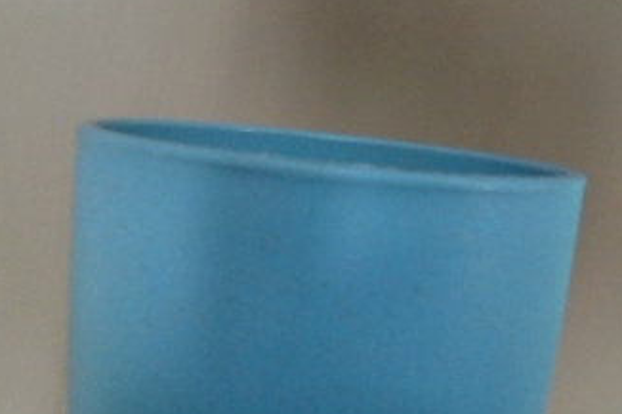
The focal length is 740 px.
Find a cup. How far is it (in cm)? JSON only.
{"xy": [321, 342], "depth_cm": 8.7}
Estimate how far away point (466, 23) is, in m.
0.470
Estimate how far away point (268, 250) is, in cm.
8.5
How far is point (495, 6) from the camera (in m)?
0.471
